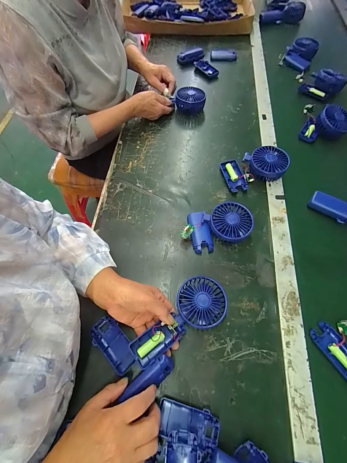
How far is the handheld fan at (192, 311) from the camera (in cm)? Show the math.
Edge pixels: (129, 346), (224, 290)
Actual size ~ 19.2 cm
Size in the image = sqrt((224 - 129)**2 + (346 - 290)**2) = 110 px
Focal length ~ 210 px
Depth = focal length * actual size / size in the image = 210 * 19.2 / 110 = 36.7 cm
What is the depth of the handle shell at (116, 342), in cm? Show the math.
Edge pixels: (96, 323), (131, 365)
Actual size ~ 9.7 cm
Size in the image = sqrt((131 - 96)**2 + (365 - 323)**2) = 55 px
Depth = focal length * actual size / size in the image = 210 * 9.7 / 55 = 37.0 cm
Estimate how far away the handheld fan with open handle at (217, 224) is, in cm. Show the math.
Edge pixels: (182, 237), (252, 214)
Actual size ~ 15.9 cm
Size in the image = sqrt((252 - 182)**2 + (237 - 214)**2) = 74 px
Depth = focal length * actual size / size in the image = 210 * 15.9 / 74 = 45.1 cm
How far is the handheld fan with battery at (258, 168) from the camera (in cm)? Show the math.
Edge pixels: (225, 181), (288, 155)
Actual size ~ 16.9 cm
Size in the image = sqrt((288 - 225)**2 + (181 - 155)**2) = 68 px
Depth = focal length * actual size / size in the image = 210 * 16.9 / 68 = 52.2 cm
